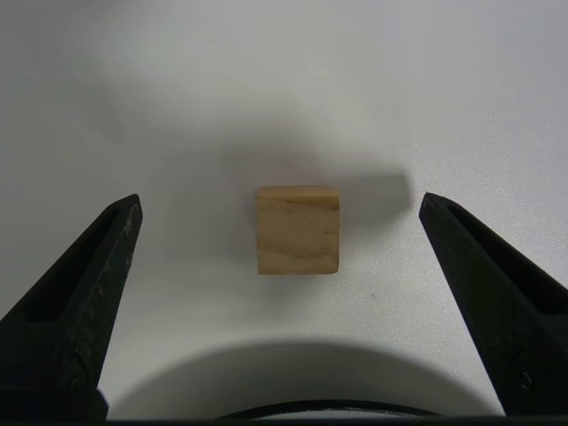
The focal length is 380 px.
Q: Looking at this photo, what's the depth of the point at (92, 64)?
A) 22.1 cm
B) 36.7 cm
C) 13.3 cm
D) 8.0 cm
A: C
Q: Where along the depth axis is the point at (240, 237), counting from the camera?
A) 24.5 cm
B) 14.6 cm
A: B
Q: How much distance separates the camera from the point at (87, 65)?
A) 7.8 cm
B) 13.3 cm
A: B
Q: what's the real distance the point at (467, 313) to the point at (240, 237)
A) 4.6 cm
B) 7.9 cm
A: B
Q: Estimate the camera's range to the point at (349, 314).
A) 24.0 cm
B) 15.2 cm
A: B
